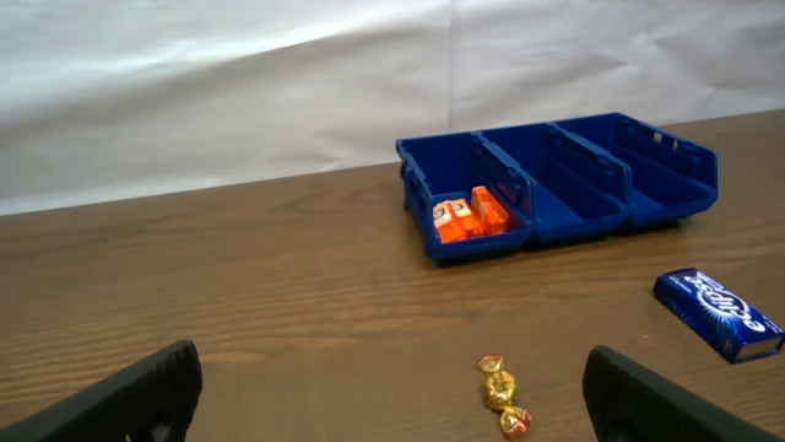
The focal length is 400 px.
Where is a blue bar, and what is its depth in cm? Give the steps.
Pixel: (719, 312)
Edge pixels: (701, 337), (734, 294)
Apparent size = √((734 − 701)² + (337 − 294)²) = 54 px
Real size ≈ 4.1 cm
Distance from the camera = focal length × real size ÷ apparent size = 400 × 4.1 ÷ 54 = 30.4 cm
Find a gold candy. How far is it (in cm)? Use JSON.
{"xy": [502, 393], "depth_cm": 26.2}
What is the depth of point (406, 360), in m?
0.306
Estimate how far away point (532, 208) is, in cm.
37.2
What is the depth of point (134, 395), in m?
0.078
